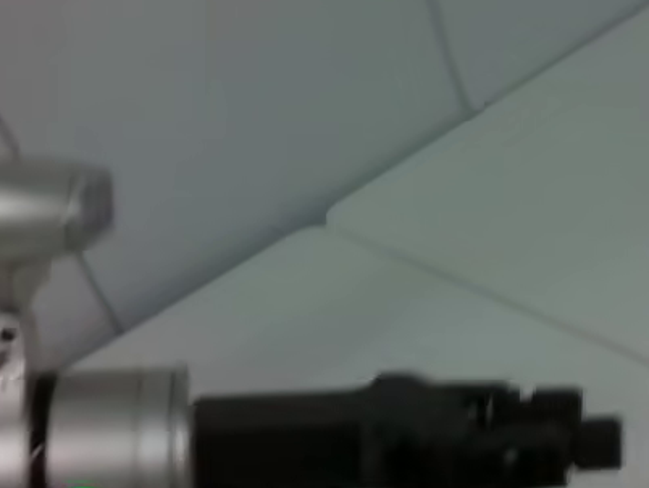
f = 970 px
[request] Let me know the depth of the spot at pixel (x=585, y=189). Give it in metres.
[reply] approximately 0.750 metres
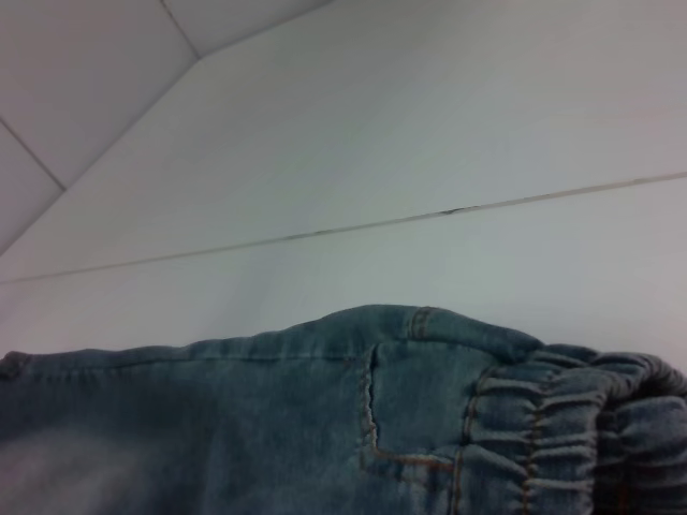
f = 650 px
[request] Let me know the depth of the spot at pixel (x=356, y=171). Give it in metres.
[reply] approximately 0.554 metres
